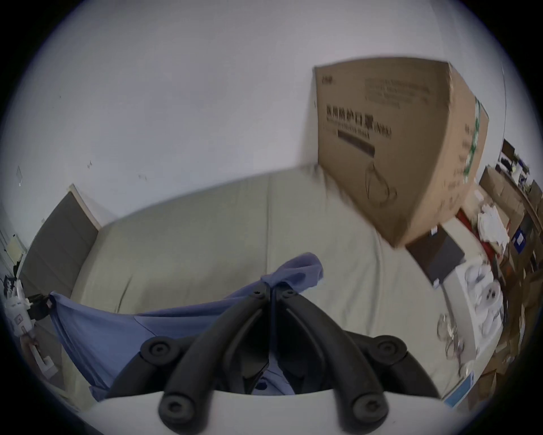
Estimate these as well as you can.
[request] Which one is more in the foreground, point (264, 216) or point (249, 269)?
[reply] Point (249, 269)
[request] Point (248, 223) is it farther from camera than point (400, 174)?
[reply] Yes
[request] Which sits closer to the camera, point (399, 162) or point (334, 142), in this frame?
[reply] Point (399, 162)
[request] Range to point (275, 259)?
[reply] About 414 mm
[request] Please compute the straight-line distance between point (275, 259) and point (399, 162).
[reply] About 415 mm
